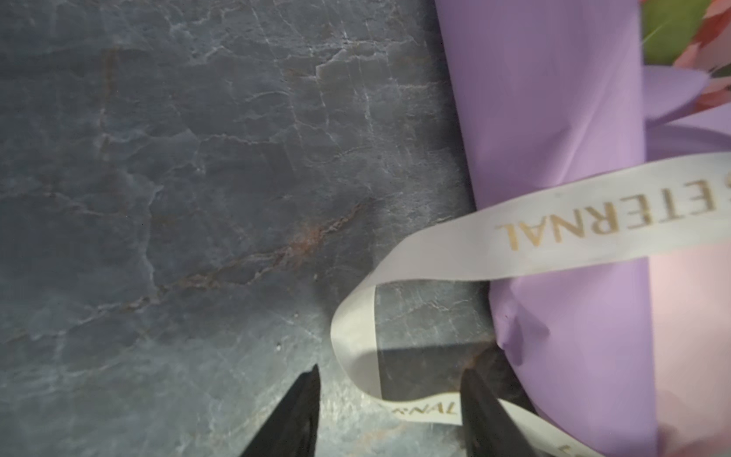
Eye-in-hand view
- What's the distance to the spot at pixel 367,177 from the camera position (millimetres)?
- Roughly 147 millimetres from the viewpoint.
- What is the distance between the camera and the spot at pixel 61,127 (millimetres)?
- It's about 117 millimetres away.
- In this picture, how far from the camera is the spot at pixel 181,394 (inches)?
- About 5 inches.
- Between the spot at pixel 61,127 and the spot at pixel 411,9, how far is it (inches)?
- I'd say 6 inches.
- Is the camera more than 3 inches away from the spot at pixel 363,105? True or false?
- True.
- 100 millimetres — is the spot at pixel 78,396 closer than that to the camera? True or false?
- False.
